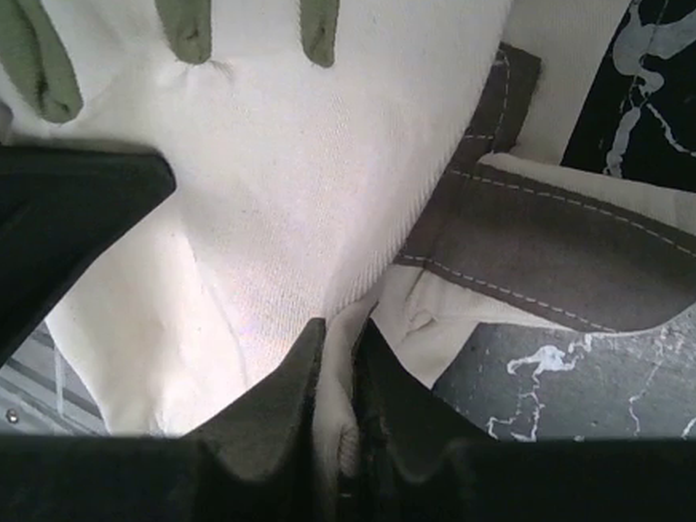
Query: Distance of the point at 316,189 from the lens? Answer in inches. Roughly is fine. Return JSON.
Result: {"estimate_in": 6}
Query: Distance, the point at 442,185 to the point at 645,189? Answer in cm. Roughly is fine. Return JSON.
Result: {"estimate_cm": 6}
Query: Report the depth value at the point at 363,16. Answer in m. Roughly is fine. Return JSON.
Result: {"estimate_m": 0.12}
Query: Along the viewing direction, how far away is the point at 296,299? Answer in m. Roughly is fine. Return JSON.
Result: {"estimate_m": 0.15}
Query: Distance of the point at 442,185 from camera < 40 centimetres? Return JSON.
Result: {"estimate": true}
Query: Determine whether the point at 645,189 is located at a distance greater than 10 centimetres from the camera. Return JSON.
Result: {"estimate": true}
